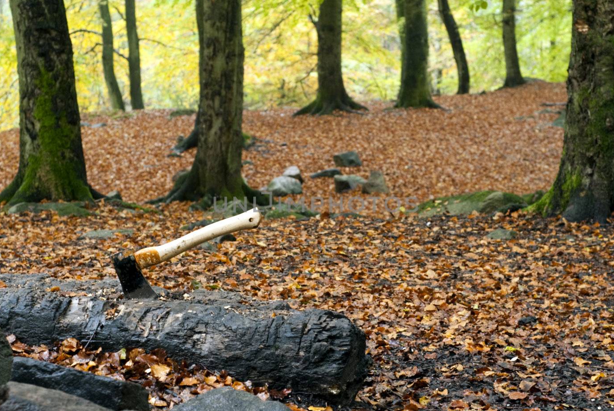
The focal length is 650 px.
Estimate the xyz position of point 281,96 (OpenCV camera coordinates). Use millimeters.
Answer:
(-1100, -4635, 27632)

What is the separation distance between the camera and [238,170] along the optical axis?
36.7ft

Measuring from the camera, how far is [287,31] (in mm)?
26102

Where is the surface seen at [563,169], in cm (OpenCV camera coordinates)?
(347, -49, 877)

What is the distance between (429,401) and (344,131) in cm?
1429

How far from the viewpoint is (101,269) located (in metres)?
6.60

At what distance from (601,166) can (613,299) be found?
8.60 ft

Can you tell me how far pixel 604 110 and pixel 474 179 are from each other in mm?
6402

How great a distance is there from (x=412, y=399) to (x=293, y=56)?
79.3 ft

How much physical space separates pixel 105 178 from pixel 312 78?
59.2 feet

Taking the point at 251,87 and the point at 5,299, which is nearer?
the point at 5,299

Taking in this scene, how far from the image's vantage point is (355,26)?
85.1 ft

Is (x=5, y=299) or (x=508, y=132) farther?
(x=508, y=132)

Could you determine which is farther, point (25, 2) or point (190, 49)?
point (190, 49)

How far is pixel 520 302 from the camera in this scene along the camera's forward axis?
6365 millimetres

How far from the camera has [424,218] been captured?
32.3 feet

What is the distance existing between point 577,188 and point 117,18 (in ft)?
103

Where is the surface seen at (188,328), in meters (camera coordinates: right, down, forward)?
(-0.75, 0.78, 4.15)

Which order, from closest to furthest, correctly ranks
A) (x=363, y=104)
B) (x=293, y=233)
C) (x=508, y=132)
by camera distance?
(x=293, y=233) < (x=508, y=132) < (x=363, y=104)

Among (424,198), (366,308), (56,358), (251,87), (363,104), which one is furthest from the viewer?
(251,87)

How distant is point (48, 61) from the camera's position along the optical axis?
9.86m

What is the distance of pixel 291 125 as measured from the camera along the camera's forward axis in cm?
1917

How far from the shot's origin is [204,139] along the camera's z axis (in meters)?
10.9
